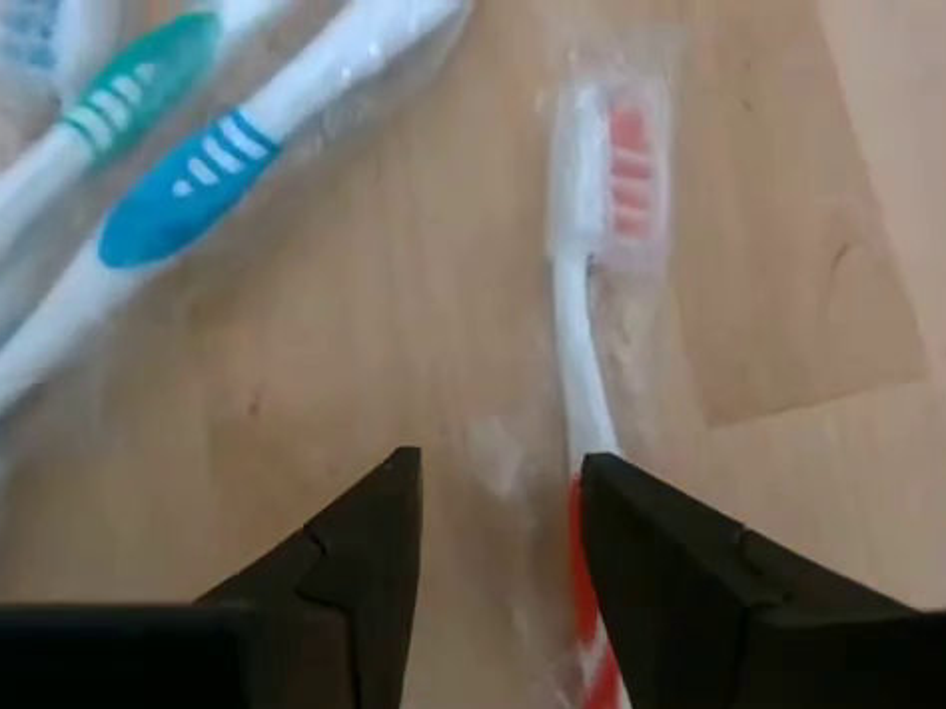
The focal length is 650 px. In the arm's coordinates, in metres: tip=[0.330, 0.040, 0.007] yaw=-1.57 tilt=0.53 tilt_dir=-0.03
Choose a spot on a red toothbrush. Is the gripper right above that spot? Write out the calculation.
Red toothbrush: pixel (579, 344)
Spot straight below the gripper: (490, 473)
Offset right in the picture ≈ 0.017 m
Offset up in the picture ≈ 0.023 m
Picture right, in the arm's axes = (cos(yaw), sin(yaw)) = (cos(-1.57), sin(-1.57)) = (0.001, -1.000)
Picture up, in the arm's axes = (-sin(yaw), cos(yaw)) = (1.000, 0.001)
Move = offset right × picture right + offset up × picture up = 0.017 × (0.001, -1.000) + 0.023 × (1.000, 0.001) = (0.023, -0.017) m
New position = tip + move = (0.330, 0.040) + (0.023, -0.017) = (0.353, 0.023) m
Length of the move = √(0.023² + (-0.017)²) = 0.029 m
Lined up (within 0.02 m)? 0.029 ≥ 0.02, so no
